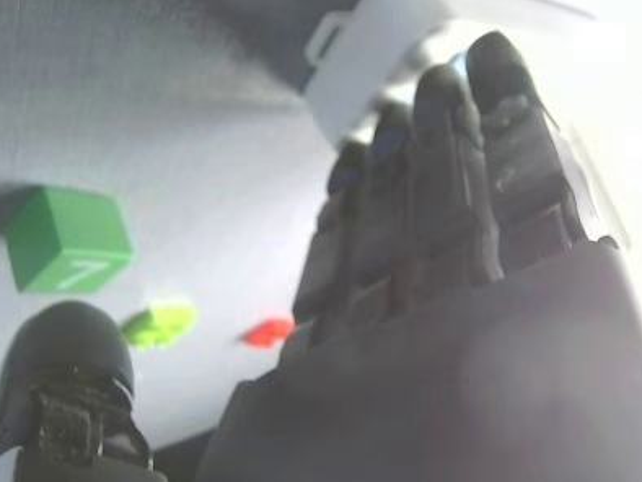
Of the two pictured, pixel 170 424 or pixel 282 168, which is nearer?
pixel 282 168

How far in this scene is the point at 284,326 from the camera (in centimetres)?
45.2

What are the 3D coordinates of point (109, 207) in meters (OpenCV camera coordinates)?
(-0.080, -0.013, 0.203)

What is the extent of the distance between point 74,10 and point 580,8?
0.691 feet

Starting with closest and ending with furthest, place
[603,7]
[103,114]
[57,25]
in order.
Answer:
[57,25] < [103,114] < [603,7]

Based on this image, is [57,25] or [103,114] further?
[103,114]

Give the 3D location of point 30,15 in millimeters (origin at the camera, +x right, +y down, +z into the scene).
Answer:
(-72, -56, 132)

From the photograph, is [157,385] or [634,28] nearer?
[634,28]

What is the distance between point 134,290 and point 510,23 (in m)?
0.218

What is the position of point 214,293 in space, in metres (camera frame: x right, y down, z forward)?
(-0.066, 0.033, 0.334)

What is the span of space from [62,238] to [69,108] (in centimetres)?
4.4

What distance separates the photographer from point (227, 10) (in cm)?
15.4

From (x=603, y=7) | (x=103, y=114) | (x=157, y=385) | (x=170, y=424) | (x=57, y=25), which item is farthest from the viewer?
(x=170, y=424)

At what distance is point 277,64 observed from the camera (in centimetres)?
18.2

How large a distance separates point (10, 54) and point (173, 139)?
63 mm

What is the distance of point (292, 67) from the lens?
0.186 m

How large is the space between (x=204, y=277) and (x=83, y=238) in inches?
4.89

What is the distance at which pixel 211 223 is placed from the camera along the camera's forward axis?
0.841ft

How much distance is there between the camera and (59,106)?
0.160 m

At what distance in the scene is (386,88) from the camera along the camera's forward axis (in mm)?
164

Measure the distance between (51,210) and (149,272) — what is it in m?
0.096

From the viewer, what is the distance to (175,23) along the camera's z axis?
0.151 meters

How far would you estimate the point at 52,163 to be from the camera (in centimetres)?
18.0
